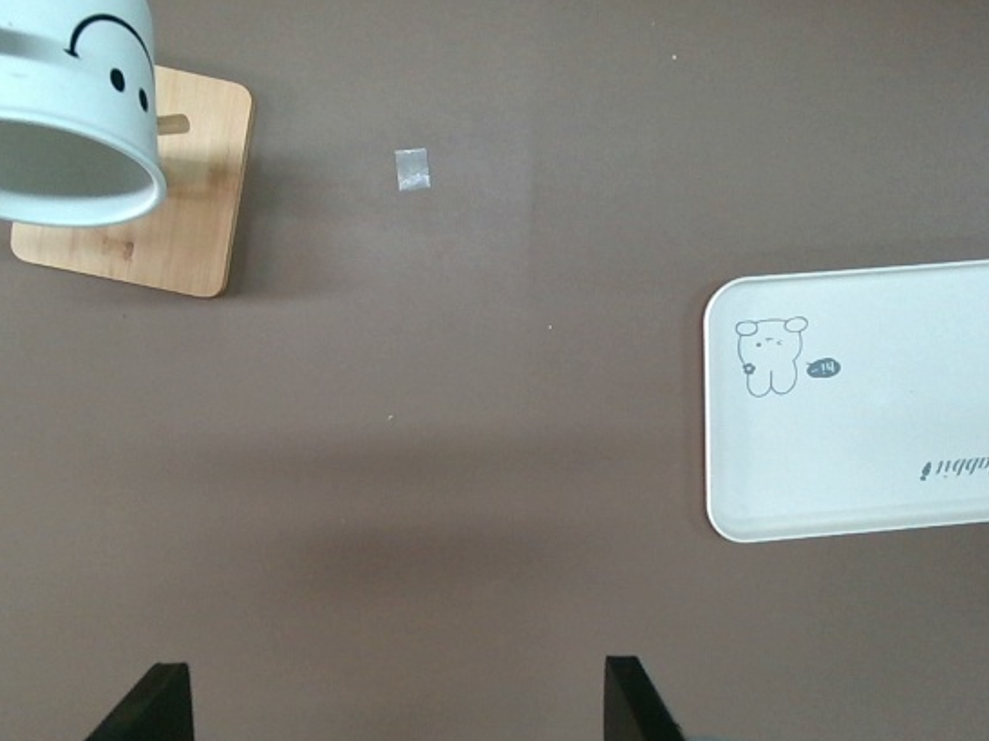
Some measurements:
**To keep clear of the cup, should the operator jog the gripper to the left or right, as seen in the camera image?**
right

**To line up the gripper with the cup, which way, left or right, should the gripper be moved in the camera's view?**
left

